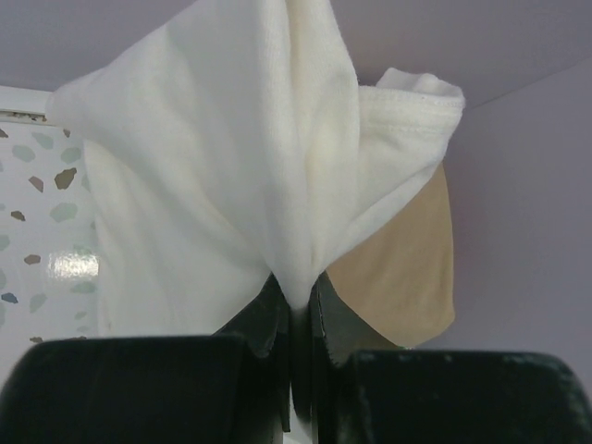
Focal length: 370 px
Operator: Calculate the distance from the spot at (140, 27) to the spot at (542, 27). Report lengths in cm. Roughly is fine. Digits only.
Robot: 27
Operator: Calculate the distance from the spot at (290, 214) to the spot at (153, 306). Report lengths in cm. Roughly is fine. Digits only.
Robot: 15
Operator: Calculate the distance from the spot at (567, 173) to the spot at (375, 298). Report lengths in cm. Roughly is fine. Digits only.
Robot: 21
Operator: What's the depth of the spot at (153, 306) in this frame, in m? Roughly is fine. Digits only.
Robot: 0.22
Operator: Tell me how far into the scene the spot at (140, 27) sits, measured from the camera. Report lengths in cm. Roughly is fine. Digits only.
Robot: 23
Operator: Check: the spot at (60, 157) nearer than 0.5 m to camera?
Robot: yep
